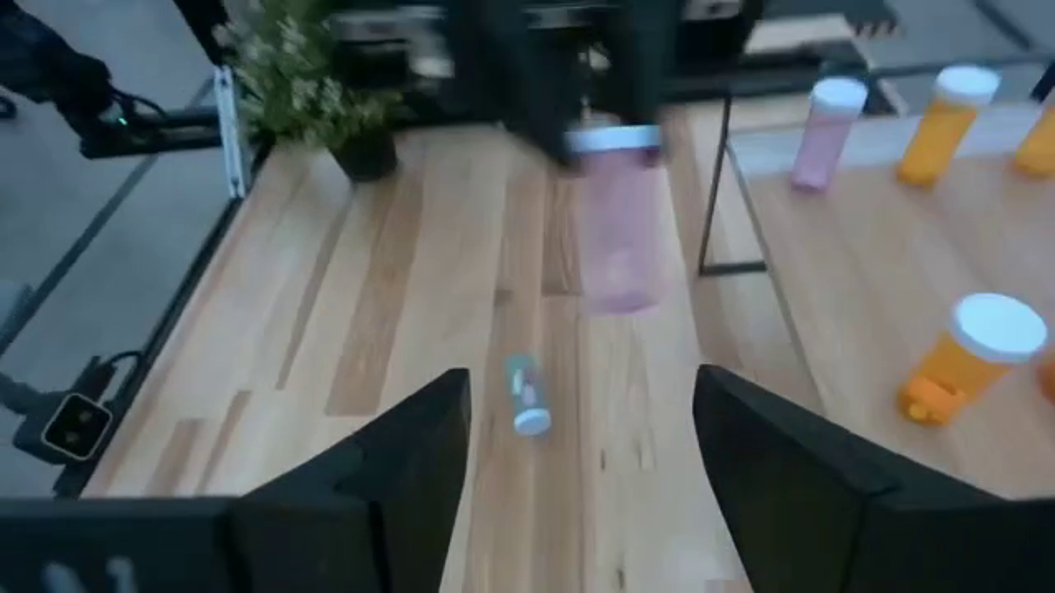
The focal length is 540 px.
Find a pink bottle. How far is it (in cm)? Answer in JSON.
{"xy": [841, 93], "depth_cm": 28.6}
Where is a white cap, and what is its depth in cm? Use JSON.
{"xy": [998, 328], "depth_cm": 18.8}
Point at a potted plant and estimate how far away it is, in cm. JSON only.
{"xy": [302, 106], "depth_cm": 49.0}
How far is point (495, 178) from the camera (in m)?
0.609
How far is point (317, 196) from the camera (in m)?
0.631
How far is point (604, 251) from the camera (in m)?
0.190
